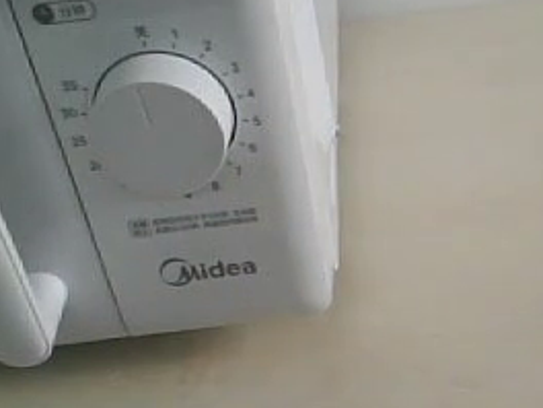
From the camera's viewpoint, the closer of the spot at column 397, row 104 and the spot at column 309, row 213 is the spot at column 309, row 213.
From the camera's viewpoint, the closer of the spot at column 517, row 19 and the spot at column 107, row 318 is the spot at column 107, row 318.
The real-world distance between the spot at column 107, row 318 and the spot at column 517, row 19 is approximately 36.3 cm.
The spot at column 309, row 213 and the spot at column 227, row 11 sit about 8.5 cm from each other.
The spot at column 112, row 114 appears at a camera distance of 33.4 cm.
